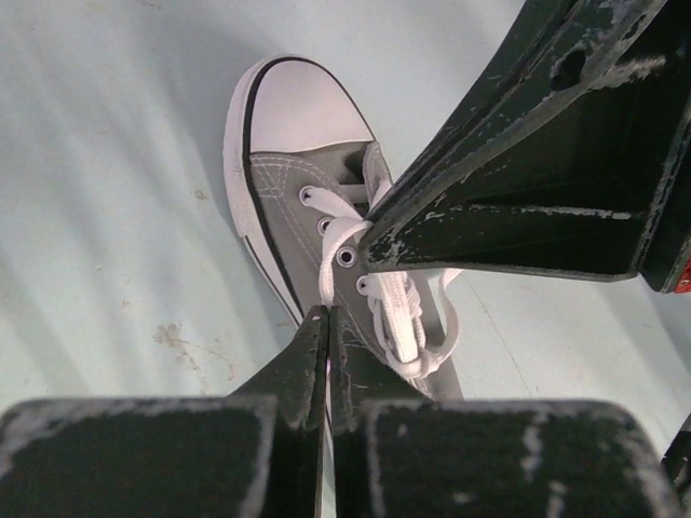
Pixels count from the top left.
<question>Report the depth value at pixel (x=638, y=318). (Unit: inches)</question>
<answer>14.9</answer>
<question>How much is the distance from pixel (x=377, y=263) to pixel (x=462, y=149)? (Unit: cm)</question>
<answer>4.5</answer>
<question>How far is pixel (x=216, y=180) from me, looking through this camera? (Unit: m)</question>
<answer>0.239</answer>
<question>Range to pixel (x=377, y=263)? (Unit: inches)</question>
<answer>5.8</answer>
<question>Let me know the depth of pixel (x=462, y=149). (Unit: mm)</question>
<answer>121</answer>
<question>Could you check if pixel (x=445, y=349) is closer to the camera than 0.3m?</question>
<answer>Yes</answer>
